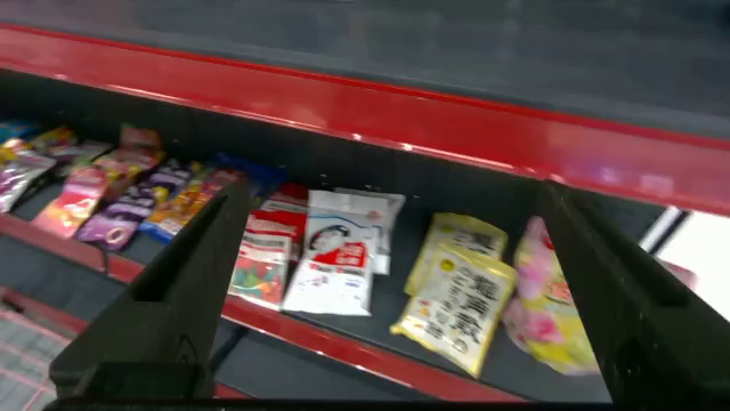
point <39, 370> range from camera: 97.5 cm.
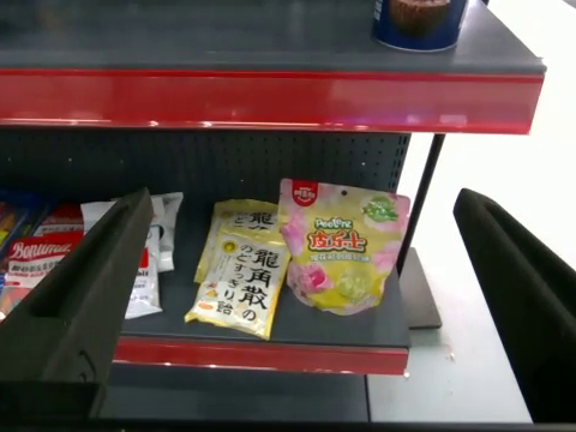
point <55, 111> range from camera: 28.6 cm.
